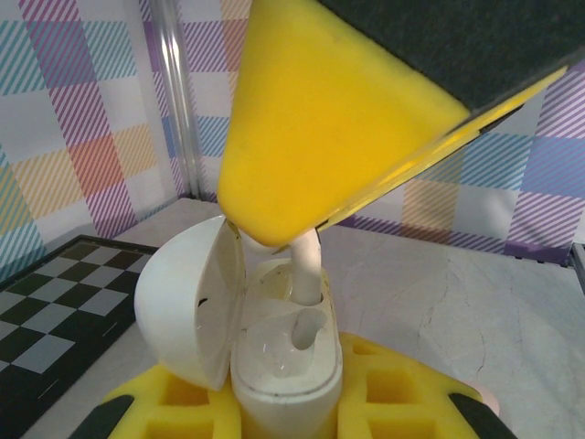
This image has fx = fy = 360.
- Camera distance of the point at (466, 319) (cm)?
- The depth at the point at (466, 319) is 42.5 cm.
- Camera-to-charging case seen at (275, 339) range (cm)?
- The estimated depth of the charging case seen at (275, 339) from the camera is 6.4 cm.
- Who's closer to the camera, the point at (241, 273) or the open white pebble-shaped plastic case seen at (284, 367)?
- Depth-wise, of the point at (241, 273) and the open white pebble-shaped plastic case seen at (284, 367), the nearer is the open white pebble-shaped plastic case seen at (284, 367).
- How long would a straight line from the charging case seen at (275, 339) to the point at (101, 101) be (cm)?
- The actual distance between the charging case seen at (275, 339) and the point at (101, 101) is close to 67.1 cm.
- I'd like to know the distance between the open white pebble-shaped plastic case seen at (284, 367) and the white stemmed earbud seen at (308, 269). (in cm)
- The distance of the open white pebble-shaped plastic case seen at (284, 367) from the white stemmed earbud seen at (308, 269) is about 2.2 cm.
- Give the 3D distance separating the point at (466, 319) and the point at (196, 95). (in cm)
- Going straight from the point at (466, 319) to the point at (196, 95) covers 64.3 cm.
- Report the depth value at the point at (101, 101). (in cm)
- The camera is separated from the point at (101, 101) by 61.1 cm.
